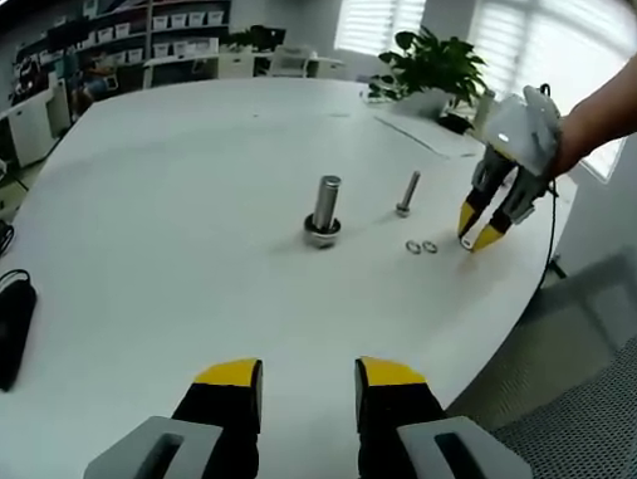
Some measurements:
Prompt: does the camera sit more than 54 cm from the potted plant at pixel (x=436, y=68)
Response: Yes.

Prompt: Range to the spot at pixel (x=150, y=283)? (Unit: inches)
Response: 7.7 in, roughly.

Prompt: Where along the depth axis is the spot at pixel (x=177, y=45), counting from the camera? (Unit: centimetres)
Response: Its depth is about 378.3 cm.

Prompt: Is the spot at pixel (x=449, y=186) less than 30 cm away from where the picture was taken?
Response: No.

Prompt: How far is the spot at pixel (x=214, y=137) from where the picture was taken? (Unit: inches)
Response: Roughly 16.8 in.

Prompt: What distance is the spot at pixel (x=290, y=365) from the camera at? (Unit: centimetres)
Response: Looks like 17.1 cm.

